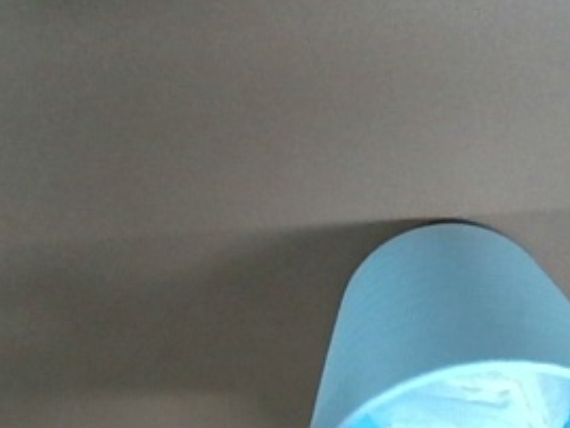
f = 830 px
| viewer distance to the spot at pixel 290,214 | 21.2 cm. |
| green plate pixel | Not in this picture. |
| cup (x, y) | 490,390 |
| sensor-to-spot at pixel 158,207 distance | 21.3 cm. |
